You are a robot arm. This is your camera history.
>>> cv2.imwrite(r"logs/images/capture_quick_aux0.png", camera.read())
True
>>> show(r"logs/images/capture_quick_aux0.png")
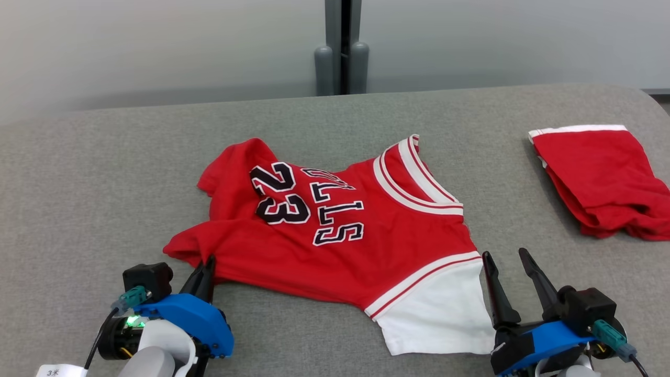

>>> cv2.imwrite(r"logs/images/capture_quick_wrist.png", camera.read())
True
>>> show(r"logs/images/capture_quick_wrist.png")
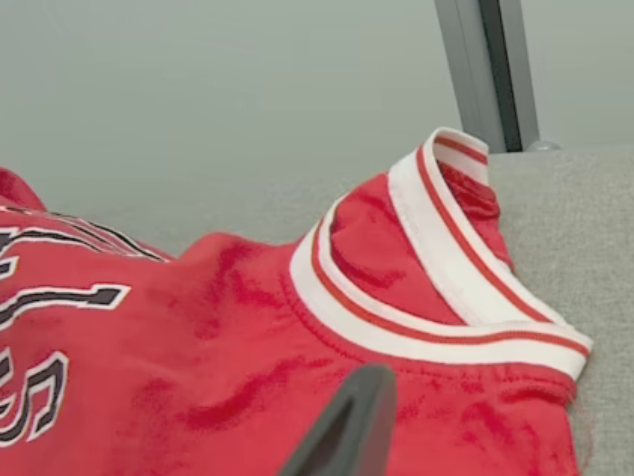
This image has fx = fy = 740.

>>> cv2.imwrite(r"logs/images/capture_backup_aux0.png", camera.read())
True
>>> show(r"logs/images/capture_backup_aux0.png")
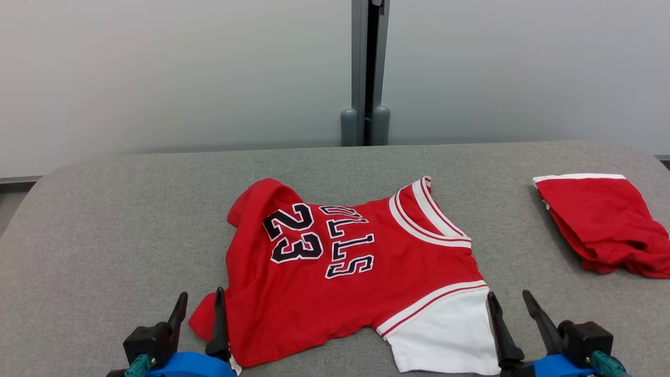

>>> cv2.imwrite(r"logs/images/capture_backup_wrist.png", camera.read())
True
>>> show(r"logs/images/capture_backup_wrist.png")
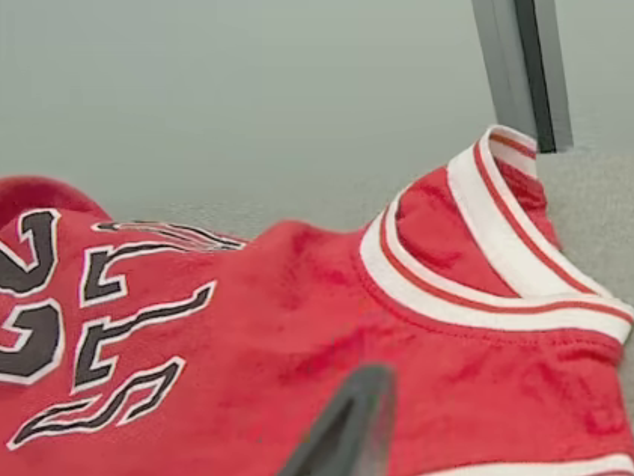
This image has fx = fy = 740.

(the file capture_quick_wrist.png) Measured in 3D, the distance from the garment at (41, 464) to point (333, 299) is 9.4 cm.
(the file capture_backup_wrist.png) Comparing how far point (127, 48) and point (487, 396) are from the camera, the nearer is point (487, 396).
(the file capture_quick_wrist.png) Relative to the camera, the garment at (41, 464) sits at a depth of 22.3 cm.
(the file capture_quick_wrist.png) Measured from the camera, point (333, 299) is 25.4 cm away.
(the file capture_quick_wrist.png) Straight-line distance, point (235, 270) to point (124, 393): 7.6 cm.
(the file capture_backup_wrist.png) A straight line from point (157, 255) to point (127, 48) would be 55.6 cm long.
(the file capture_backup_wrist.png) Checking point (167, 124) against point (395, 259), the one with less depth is point (395, 259).
